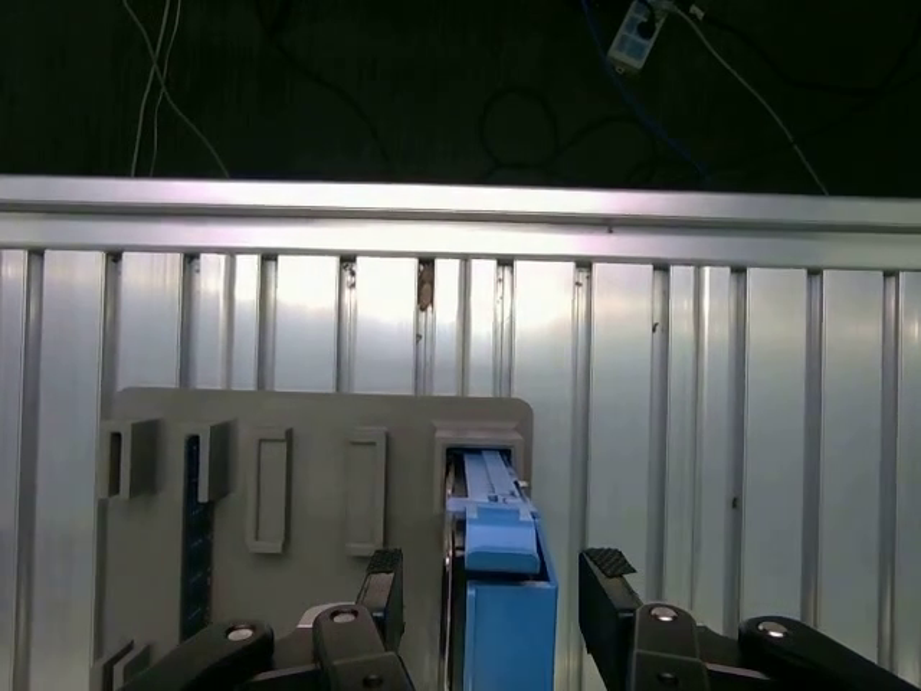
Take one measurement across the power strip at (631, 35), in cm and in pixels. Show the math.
True size ≈ 7.4 cm
Opposite edges: (618, 29), (652, 46)
Size in pixels = sqrt((652 - 618)^2 + (46 - 29)^2) = 38 px
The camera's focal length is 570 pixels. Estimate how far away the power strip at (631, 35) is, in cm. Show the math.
Distance = focal length * true size / size in pixels = 570 * 7.4 / 38 = 111.0 cm
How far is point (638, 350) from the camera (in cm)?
29.1
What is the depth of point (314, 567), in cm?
27.7
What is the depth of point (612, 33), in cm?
112.8
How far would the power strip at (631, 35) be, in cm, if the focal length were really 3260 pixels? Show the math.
Distance = focal length * true size / size in pixels = 3260 * 7.4 / 38 = 634.8 cm
